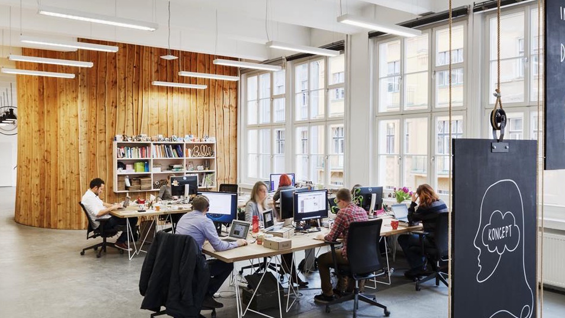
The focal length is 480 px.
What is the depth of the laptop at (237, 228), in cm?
532.0
